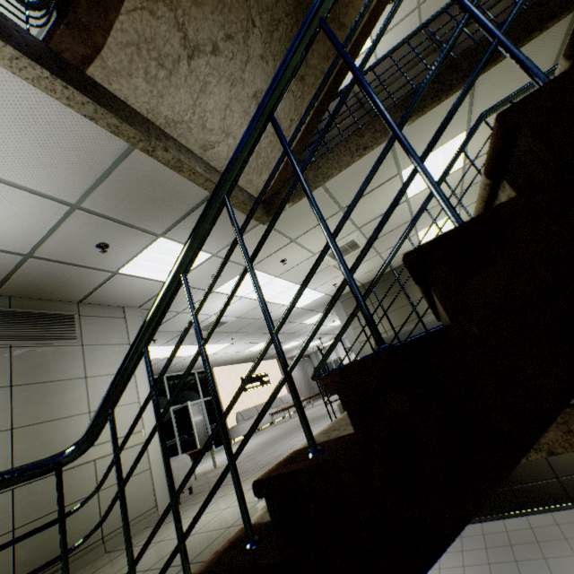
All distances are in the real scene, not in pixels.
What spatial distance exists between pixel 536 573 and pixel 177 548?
7857 millimetres

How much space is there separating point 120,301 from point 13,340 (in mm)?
1511

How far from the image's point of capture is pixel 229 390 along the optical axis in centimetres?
1352

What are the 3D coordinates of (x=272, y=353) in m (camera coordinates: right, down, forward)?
(-0.82, 3.69, 15.84)

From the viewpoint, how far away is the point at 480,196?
900 millimetres

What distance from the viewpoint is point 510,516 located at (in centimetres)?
690

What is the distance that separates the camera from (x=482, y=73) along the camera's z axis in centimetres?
309

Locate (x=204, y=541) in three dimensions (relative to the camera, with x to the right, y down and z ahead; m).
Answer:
(-0.74, 2.26, 2.55)

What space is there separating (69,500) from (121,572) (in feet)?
4.32

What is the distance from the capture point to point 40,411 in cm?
352

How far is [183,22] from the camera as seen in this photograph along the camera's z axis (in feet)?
7.59

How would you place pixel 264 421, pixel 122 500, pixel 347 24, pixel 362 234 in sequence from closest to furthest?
pixel 122 500 → pixel 347 24 → pixel 362 234 → pixel 264 421

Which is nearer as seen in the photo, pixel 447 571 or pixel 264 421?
pixel 447 571

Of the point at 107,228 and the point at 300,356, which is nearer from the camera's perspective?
the point at 300,356

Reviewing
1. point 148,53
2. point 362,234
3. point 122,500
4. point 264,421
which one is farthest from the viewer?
point 264,421

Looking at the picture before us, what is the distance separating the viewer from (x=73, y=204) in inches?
114

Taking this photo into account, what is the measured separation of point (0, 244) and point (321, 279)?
237 inches

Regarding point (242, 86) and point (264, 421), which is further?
point (264, 421)

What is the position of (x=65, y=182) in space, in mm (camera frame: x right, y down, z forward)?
(-2036, -959, 2633)

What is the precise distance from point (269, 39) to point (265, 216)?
189 centimetres

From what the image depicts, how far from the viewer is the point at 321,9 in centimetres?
97

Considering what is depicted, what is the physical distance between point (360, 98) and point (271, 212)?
206cm

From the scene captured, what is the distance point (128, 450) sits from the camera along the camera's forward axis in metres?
4.12
